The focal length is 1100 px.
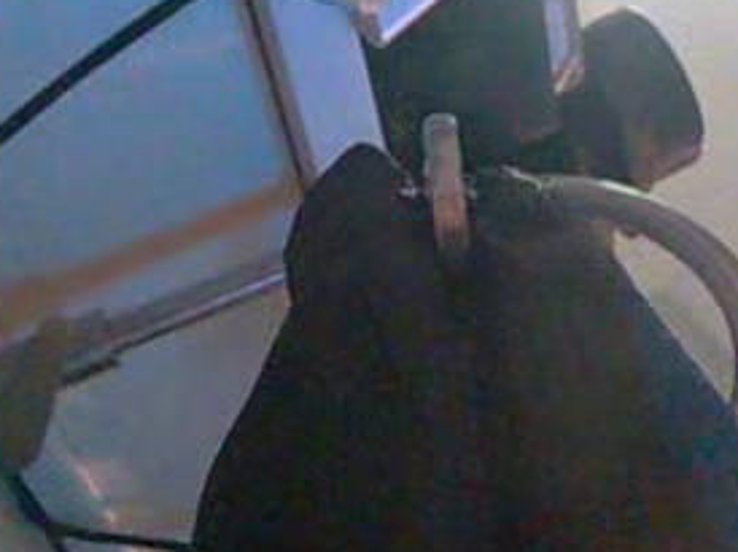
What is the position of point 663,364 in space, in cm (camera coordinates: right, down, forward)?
(1.9, 0.6, 7.0)

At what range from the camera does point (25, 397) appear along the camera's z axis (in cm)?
42.9

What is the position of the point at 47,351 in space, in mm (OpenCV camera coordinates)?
(-125, 29, 430)

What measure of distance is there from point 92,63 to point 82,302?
194 mm

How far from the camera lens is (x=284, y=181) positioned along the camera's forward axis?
1.653ft

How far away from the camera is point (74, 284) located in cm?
50.8

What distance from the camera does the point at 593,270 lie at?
0.08 m

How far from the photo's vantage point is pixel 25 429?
43.6 centimetres

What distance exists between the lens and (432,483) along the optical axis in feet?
0.21

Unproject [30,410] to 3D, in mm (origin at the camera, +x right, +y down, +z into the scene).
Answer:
(-132, 52, 433)

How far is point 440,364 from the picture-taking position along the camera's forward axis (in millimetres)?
71

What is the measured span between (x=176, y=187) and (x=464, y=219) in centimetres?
41.5

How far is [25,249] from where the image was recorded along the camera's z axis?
489 millimetres

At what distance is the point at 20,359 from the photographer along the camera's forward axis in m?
0.43
